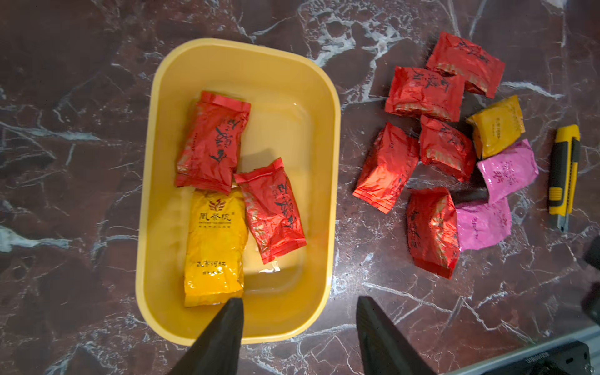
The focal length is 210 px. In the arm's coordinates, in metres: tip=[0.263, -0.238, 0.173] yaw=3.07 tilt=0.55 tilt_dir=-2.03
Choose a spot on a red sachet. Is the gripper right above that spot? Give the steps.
Red sachet: pixel (207, 164)
Going straight down, the gripper lands at: (271, 243)
Error right in the picture ≈ -0.064 m
Error up in the picture ≈ 0.076 m
Picture right, in the arm's axes = (cos(yaw), sin(yaw)) = (cos(3.07), sin(3.07)) = (-0.997, 0.072)
Picture up, in the arm's axes = (-sin(yaw), cos(yaw)) = (-0.072, -0.997)
Move = error right × picture right + error up × picture up = -0.064 × (-0.997, 0.072) + 0.076 × (-0.072, -0.997) = (0.058, -0.080) m
New position = tip + move = (0.263, -0.238) + (0.058, -0.080) = (0.321, -0.318) m
Length of the move = √(0.058² + (-0.080)²) = 0.099 m
Lined up (within 0.02 m)? 0.099 ≥ 0.02, so no
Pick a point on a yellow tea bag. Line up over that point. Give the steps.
Yellow tea bag: pixel (217, 237)
Going straight down, the gripper lands at: (271, 243)
Error right in the picture ≈ -0.053 m
Error up in the picture ≈ 0.009 m
Picture right, in the arm's axes = (cos(yaw), sin(yaw)) = (cos(3.07), sin(3.07)) = (-0.997, 0.072)
Picture up, in the arm's axes = (-sin(yaw), cos(yaw)) = (-0.072, -0.997)
Move = error right × picture right + error up × picture up = -0.053 × (-0.997, 0.072) + 0.009 × (-0.072, -0.997) = (0.052, -0.013) m
New position = tip + move = (0.263, -0.238) + (0.052, -0.013) = (0.315, -0.251) m
Length of the move = √(0.052² + (-0.013)²) = 0.054 m
Lined up to begin with (within 0.02 m)? 0.054 ≥ 0.02, so no
